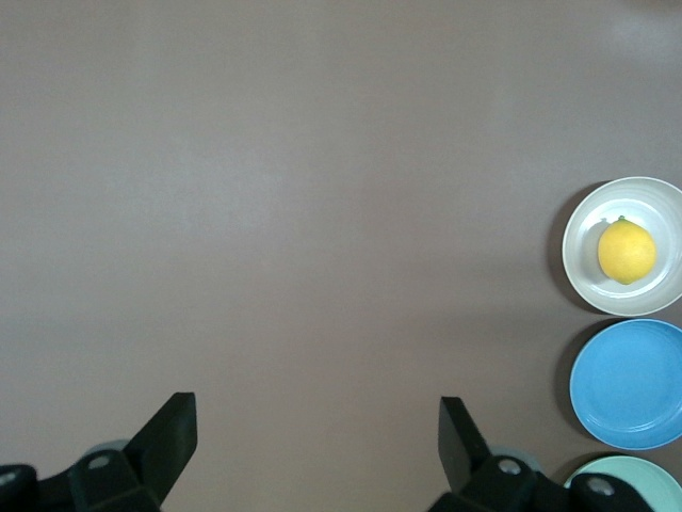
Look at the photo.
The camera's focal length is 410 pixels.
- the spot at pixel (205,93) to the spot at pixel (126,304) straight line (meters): 0.341
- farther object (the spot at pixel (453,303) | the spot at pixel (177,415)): spot at pixel (453,303)
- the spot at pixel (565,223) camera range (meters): 0.600
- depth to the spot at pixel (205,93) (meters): 0.601
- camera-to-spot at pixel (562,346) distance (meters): 0.616
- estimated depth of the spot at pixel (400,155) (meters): 0.600
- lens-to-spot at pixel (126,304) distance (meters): 0.635
